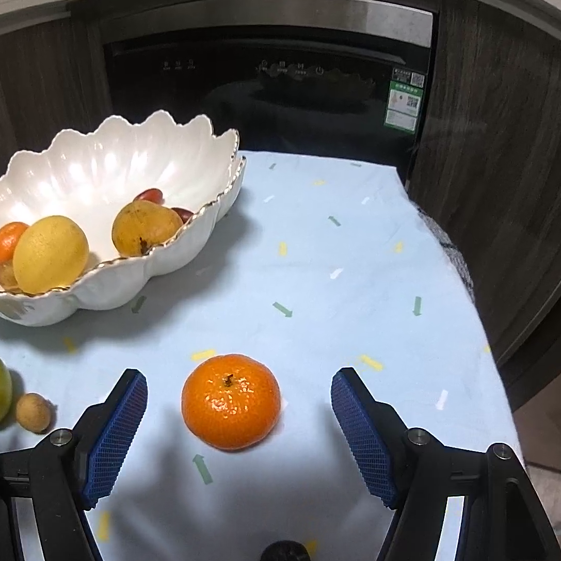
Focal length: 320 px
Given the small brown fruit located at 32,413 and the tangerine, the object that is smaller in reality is the small brown fruit.
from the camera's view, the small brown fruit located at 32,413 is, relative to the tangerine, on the left.
